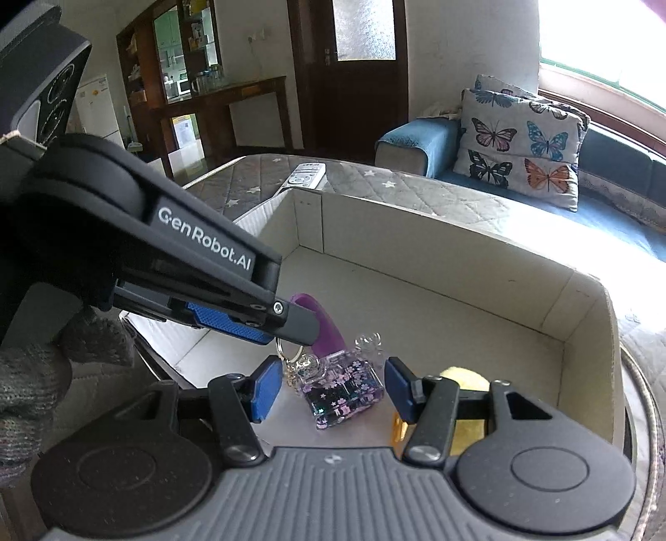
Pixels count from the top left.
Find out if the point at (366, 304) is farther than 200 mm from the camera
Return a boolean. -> True
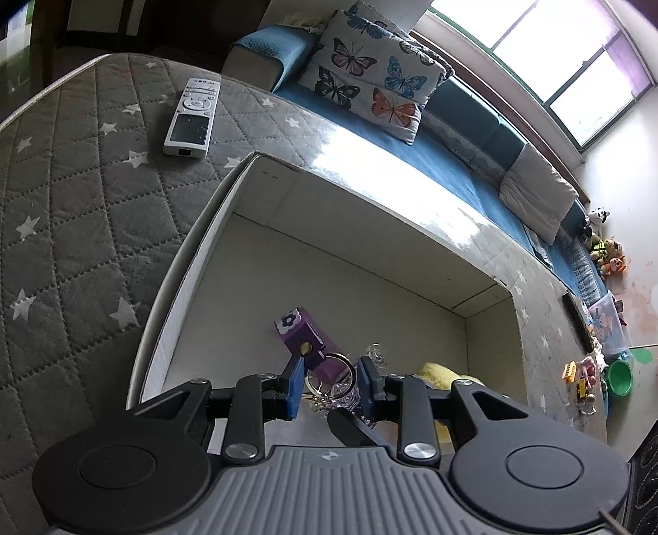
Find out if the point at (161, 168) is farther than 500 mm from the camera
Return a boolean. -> False
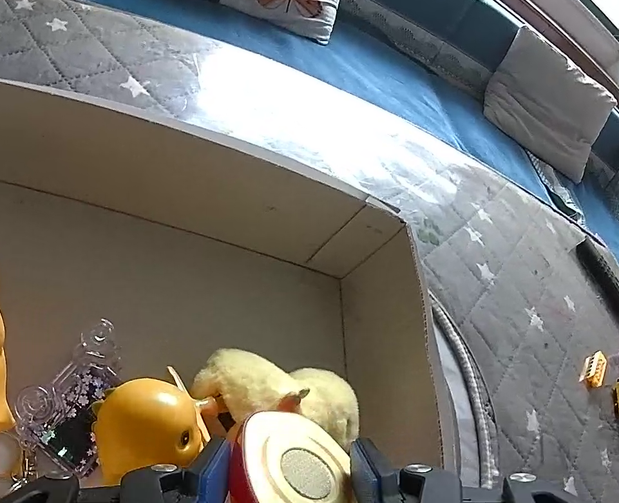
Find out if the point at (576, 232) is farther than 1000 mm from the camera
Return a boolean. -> False
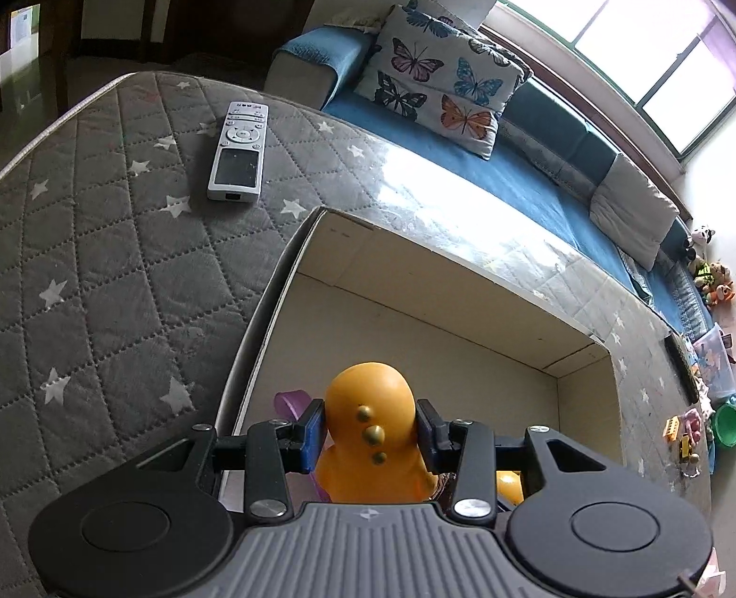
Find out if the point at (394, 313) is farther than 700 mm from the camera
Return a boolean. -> False
